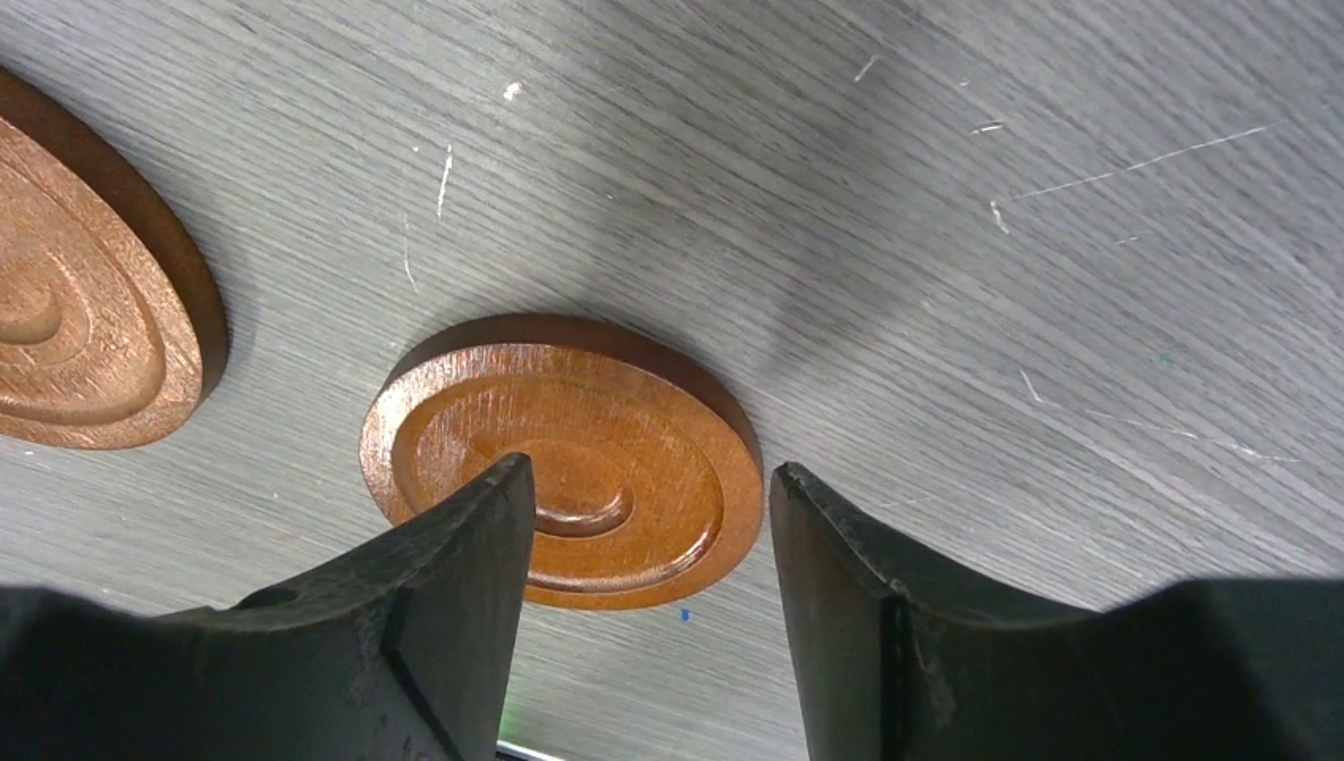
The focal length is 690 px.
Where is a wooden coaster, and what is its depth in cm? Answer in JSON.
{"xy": [561, 389], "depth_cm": 16.3}
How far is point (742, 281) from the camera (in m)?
0.148
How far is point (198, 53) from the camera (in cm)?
12.5
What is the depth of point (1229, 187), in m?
0.125
